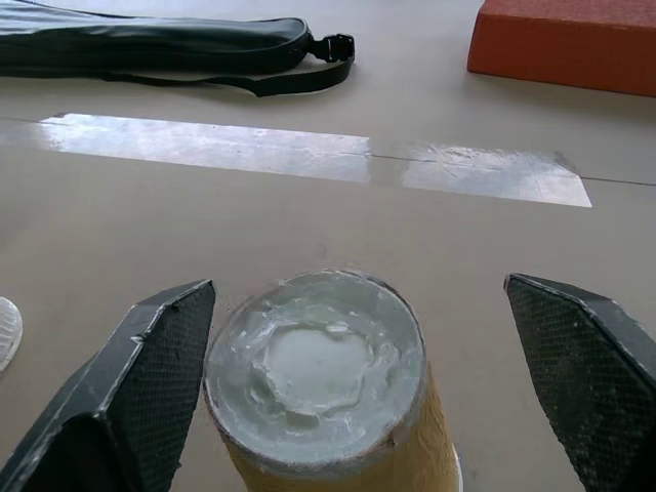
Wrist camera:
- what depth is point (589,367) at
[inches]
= 2.7
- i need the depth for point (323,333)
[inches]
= 3.7
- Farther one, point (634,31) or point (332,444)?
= point (634,31)
